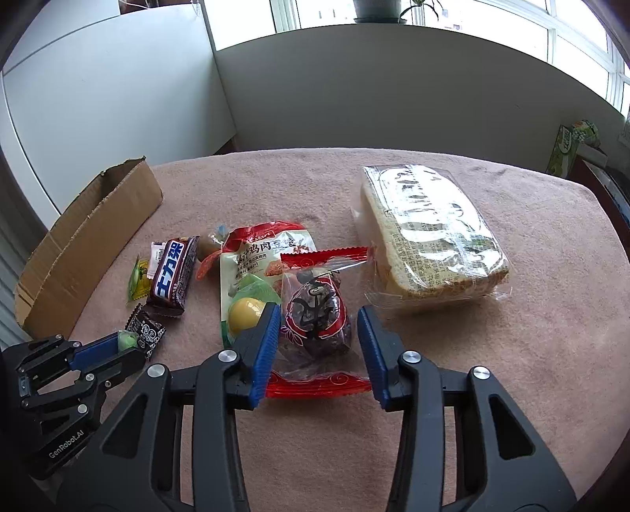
the yellow ball sweet seen at (246, 311) depth value:
0.126 meters
the dark dried fruit seen at (317, 315) depth value:
0.113 meters
the large wrapped cake block seen at (433, 236) depth value:
0.125 meters
the green candy seen at (127, 341) depth value:
0.123 meters
the spot at (139, 305) depth value:
0.157 meters
the spot at (390, 292) depth value:
0.122 meters
